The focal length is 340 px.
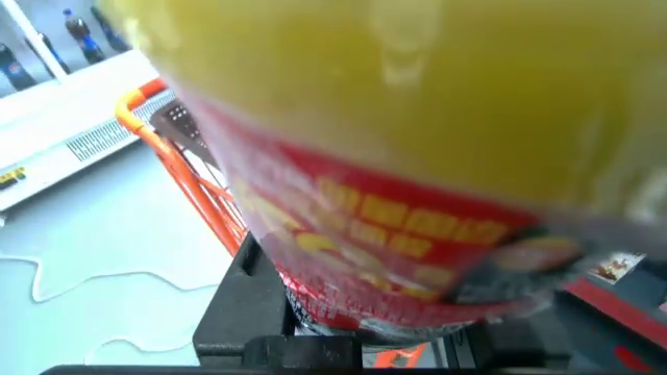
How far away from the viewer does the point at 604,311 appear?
721mm

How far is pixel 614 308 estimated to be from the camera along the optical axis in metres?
0.712

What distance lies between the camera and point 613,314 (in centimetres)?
71.1

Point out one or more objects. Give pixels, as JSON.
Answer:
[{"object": "can", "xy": [396, 156]}]

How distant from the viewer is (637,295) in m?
0.699
